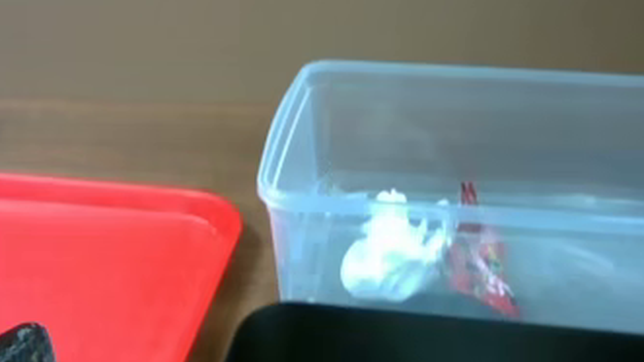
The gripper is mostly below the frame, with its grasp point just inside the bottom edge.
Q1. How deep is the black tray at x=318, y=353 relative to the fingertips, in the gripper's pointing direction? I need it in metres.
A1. 0.173 metres.

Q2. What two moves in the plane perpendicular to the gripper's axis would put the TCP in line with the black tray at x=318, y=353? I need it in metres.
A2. Left: 0.021 metres, down: 0.168 metres.

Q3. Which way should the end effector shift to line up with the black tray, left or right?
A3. Left.

